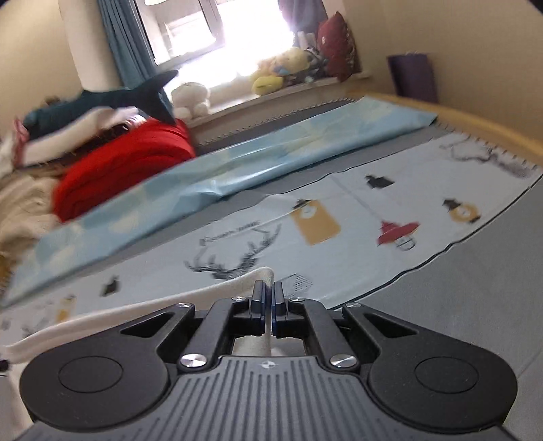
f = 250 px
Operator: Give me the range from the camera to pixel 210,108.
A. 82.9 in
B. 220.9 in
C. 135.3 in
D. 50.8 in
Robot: D. 50.8 in
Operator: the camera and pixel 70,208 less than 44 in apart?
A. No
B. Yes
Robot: B. Yes
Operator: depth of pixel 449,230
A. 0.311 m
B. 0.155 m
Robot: A. 0.311 m
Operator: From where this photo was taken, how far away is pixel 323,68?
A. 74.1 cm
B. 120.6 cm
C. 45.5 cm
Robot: B. 120.6 cm
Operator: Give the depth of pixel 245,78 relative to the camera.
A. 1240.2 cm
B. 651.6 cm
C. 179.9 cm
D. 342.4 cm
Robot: C. 179.9 cm
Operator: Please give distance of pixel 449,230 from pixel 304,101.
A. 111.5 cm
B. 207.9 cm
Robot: A. 111.5 cm
